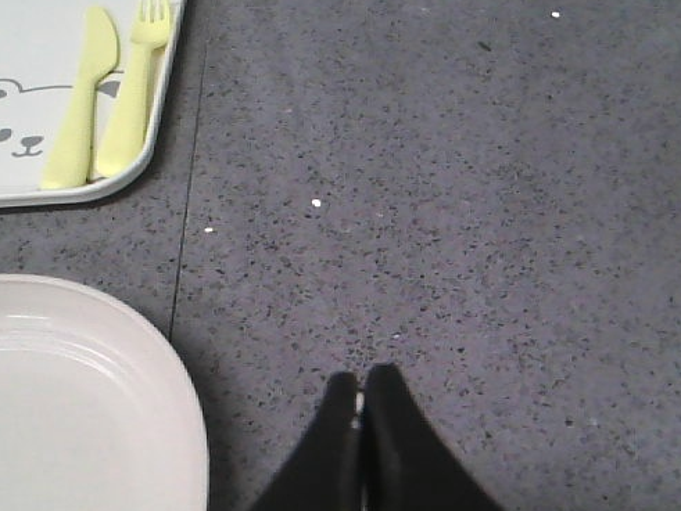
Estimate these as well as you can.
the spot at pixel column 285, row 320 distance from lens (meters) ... 0.295
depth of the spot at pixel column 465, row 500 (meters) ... 0.075
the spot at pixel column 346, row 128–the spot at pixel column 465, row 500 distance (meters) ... 0.310
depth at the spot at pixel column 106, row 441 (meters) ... 0.267
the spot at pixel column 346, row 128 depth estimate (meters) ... 0.370
